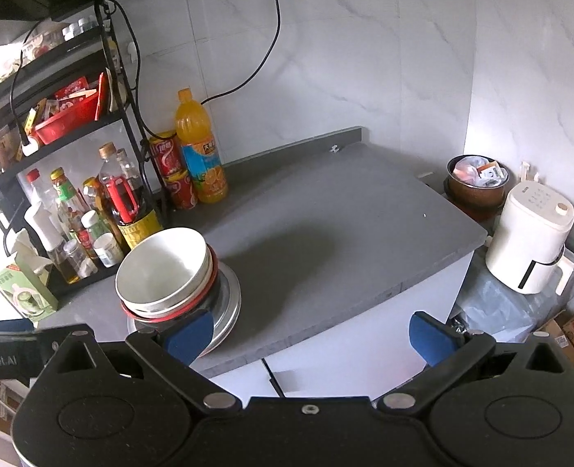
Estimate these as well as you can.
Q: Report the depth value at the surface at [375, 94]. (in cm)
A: About 83.1 centimetres.
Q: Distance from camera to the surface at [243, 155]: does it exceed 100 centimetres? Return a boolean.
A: False
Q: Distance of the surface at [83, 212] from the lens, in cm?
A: About 56.7 centimetres.
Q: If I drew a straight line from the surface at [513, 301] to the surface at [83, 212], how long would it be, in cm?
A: About 109.0 centimetres.
